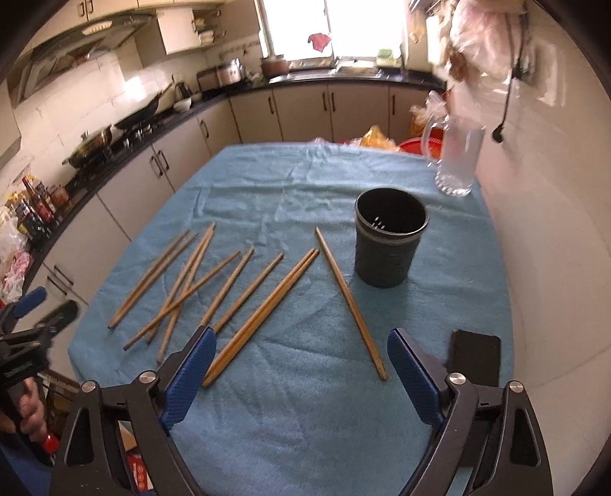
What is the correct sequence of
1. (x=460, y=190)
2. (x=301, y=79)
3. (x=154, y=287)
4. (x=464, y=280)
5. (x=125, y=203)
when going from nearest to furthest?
(x=464, y=280) → (x=154, y=287) → (x=460, y=190) → (x=125, y=203) → (x=301, y=79)

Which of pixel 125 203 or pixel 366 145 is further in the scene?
pixel 125 203

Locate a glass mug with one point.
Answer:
[456,160]

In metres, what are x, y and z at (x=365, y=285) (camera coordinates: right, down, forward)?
(0.082, 0.027, 0.291)

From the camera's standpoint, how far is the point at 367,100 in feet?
3.615

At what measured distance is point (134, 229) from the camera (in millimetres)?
954

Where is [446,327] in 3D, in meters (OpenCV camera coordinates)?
(0.175, 0.077, 0.236)

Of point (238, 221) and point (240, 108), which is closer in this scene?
point (238, 221)

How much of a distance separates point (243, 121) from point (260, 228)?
151.7 cm

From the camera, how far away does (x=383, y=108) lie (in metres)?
1.107

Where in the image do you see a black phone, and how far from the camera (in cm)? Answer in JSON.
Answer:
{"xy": [476, 357], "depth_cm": 19.7}

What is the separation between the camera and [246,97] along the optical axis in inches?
50.95

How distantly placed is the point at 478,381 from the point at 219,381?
11.68 inches

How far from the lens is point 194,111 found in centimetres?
109.1

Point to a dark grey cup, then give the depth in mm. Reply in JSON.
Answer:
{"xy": [390, 244], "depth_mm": 219}

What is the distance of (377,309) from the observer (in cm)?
26.8

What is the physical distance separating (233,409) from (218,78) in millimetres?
1806

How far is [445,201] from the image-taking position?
1.212 ft

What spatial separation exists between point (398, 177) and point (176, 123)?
123.7cm

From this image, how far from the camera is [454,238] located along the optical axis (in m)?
0.316
